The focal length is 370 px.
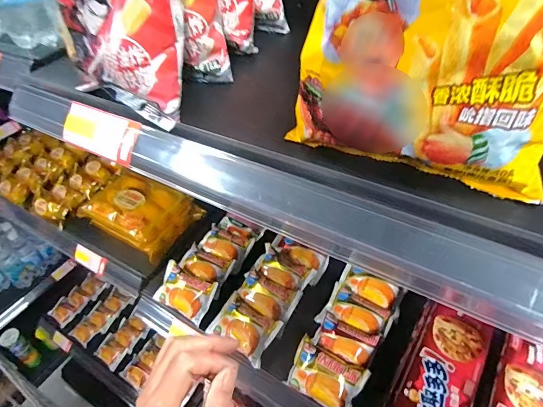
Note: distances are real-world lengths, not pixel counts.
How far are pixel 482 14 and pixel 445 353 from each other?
15.88 inches

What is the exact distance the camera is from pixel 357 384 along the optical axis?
51.0 cm

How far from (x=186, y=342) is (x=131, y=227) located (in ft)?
1.382

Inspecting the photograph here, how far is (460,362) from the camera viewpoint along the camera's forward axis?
0.439 metres

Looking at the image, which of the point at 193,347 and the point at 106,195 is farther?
the point at 106,195

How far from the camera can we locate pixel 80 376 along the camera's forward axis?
1.521m

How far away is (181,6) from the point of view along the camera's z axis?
28.6 centimetres

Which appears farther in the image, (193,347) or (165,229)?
(165,229)

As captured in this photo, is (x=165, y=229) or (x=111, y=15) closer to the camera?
(x=111, y=15)

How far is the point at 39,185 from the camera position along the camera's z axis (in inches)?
33.65

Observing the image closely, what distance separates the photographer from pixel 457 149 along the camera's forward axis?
19.2 cm

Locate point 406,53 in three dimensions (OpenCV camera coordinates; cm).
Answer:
(6.2, -7.0, 17.5)

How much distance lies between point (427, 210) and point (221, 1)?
11.16 inches

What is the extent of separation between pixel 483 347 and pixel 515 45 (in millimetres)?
400

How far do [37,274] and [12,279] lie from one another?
0.086m

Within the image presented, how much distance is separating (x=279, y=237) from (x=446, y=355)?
1.137ft

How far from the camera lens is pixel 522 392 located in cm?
43.5

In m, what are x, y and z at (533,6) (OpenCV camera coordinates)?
(0.098, -0.074, 0.145)

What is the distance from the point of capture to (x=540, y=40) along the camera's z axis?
0.506 feet

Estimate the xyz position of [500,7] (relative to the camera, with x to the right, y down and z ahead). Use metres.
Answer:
(0.089, -0.076, 0.149)

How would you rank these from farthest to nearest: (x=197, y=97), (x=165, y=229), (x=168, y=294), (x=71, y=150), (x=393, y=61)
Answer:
1. (x=71, y=150)
2. (x=165, y=229)
3. (x=168, y=294)
4. (x=197, y=97)
5. (x=393, y=61)

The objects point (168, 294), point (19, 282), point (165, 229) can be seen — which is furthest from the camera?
point (19, 282)

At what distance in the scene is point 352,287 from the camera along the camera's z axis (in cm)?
62.3
